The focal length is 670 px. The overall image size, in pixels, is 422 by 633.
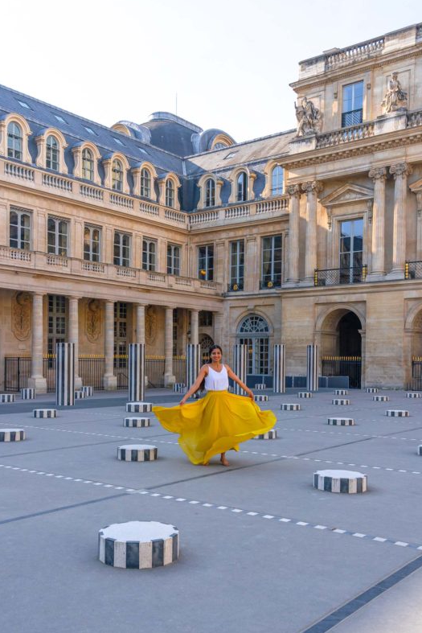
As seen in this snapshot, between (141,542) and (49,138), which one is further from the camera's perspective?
(49,138)

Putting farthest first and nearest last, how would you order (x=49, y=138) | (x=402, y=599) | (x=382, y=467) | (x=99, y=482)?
(x=49, y=138), (x=382, y=467), (x=99, y=482), (x=402, y=599)

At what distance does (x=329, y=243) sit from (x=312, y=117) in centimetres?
744

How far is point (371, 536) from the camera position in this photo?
19.8 feet

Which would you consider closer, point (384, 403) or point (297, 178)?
point (384, 403)

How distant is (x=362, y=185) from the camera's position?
123 ft

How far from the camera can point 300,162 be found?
128ft

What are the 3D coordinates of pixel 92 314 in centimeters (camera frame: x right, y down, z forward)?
(-650, -9, 3713)

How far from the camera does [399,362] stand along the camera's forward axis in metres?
34.5

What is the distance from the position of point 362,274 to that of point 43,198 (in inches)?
681

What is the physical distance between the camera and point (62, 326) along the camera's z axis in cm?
3595

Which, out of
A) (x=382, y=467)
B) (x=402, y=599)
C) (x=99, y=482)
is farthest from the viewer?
(x=382, y=467)

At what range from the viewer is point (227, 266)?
43.4 meters

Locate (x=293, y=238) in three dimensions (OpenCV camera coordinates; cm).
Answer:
(480, -452, 3912)

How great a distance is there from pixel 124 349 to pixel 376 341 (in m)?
14.4

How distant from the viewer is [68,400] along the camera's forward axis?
22.1 metres

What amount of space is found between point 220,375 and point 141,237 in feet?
102

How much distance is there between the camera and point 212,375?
32.4 ft

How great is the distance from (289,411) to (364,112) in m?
23.3

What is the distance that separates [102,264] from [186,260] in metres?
10.8

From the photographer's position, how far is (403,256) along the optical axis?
34.7 m

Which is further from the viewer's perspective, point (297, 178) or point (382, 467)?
point (297, 178)

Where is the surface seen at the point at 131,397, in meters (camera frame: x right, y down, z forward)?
(-2.88, 2.93, 24.40)
